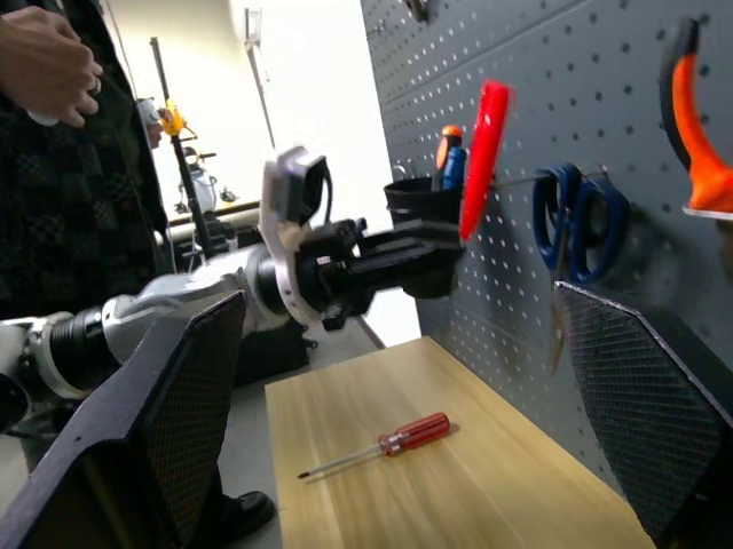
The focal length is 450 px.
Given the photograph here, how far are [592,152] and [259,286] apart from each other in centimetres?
25.1

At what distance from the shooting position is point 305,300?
1.036ft

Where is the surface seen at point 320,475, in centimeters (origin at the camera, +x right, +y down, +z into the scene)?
(-4.7, 23.1, 51.4)

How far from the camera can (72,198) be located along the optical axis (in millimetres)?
771

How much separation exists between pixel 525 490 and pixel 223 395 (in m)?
0.425

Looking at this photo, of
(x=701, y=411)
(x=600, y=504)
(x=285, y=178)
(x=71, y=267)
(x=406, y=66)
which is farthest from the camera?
(x=71, y=267)

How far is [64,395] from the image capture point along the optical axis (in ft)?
1.120

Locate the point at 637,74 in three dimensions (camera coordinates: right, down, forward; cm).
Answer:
(16.3, -11.8, 26.6)

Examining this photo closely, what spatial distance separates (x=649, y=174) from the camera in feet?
0.899

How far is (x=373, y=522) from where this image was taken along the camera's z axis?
1.416 feet

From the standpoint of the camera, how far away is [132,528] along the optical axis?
61mm

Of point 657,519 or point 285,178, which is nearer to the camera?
point 657,519

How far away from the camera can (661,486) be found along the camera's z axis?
2.73 inches

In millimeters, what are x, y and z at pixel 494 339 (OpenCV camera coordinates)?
(163, 81, 557)

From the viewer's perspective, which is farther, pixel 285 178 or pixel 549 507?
pixel 549 507

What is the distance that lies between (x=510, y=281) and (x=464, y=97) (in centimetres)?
19.7

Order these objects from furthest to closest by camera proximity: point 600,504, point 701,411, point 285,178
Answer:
point 600,504, point 285,178, point 701,411

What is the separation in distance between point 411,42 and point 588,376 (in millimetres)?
546

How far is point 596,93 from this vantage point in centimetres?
29.9

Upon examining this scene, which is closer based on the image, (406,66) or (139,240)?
(406,66)

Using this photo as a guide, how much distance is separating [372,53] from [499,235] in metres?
0.379

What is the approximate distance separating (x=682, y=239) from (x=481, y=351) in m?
0.363

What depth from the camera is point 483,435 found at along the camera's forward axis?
1.689ft
